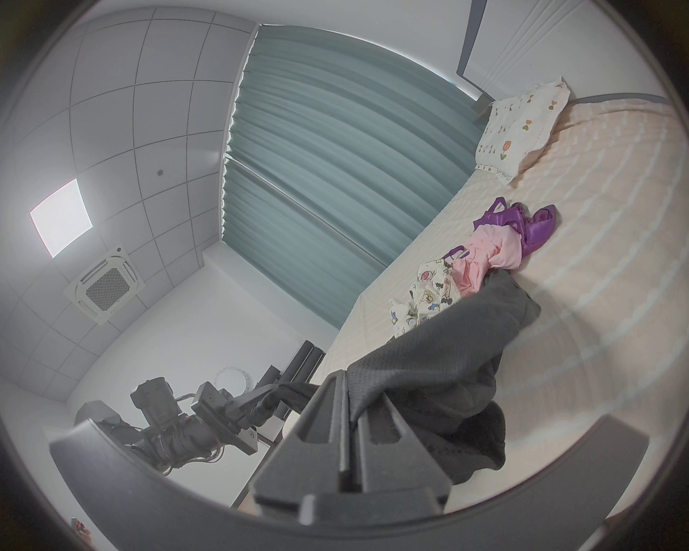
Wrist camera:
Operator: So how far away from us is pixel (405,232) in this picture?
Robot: 172 cm
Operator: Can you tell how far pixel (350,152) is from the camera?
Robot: 148 cm
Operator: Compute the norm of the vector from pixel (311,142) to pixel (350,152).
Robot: 41 cm
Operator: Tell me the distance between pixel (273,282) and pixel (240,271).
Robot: 60 cm
